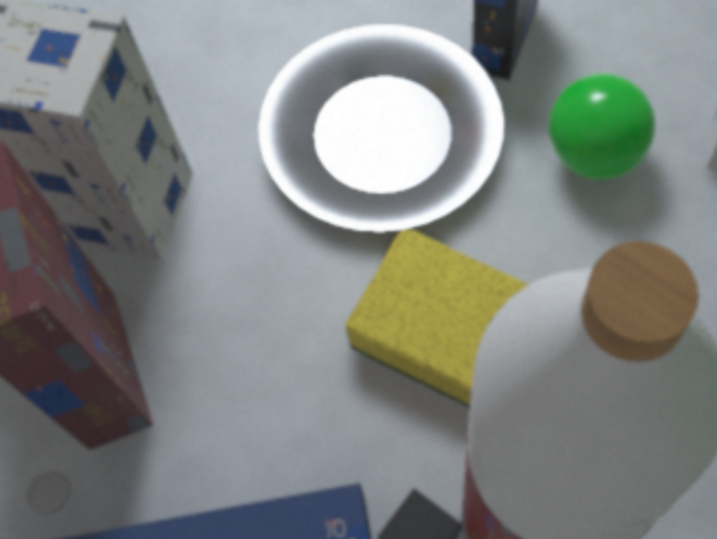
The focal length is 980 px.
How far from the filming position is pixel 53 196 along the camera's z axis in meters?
0.580

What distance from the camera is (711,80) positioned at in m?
0.659

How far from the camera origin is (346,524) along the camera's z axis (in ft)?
1.661

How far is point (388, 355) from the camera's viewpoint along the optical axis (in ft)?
1.858

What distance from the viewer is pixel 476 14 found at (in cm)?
62.1

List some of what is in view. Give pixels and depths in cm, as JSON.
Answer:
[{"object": "box", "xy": [31, 298], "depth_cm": 42.9}, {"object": "plate", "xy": [381, 128], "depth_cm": 65.6}, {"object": "cube", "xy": [421, 533], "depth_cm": 51.3}]

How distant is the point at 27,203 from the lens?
467mm

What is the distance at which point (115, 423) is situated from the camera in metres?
0.559

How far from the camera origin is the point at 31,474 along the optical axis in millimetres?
577
